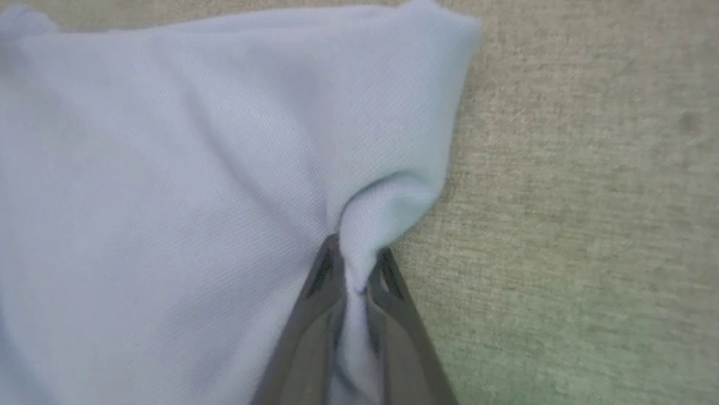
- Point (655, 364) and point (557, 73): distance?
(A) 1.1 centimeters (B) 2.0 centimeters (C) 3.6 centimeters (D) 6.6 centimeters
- D
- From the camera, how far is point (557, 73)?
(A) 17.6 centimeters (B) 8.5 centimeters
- B
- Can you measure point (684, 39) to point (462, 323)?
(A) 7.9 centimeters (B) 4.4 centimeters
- A
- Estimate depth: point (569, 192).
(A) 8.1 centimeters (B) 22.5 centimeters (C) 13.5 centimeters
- A
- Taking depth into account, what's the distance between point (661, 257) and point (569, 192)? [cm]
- 2.1 centimeters
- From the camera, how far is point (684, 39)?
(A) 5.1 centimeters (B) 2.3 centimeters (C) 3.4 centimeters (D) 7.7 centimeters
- D
